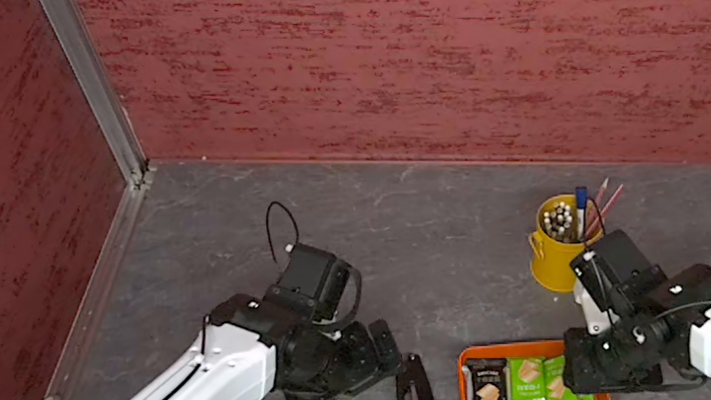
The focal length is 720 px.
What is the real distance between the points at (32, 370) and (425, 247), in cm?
57.5
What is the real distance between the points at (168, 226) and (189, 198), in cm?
6.3
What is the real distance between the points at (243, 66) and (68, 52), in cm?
24.8
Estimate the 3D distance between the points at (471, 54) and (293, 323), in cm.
61.7
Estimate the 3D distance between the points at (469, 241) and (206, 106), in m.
0.484
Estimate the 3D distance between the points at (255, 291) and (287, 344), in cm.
47.4
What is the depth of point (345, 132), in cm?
122.9
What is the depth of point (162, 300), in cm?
106.0
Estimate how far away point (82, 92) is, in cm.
111.3
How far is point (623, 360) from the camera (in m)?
0.723
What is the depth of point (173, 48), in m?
1.090
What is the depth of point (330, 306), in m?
0.720
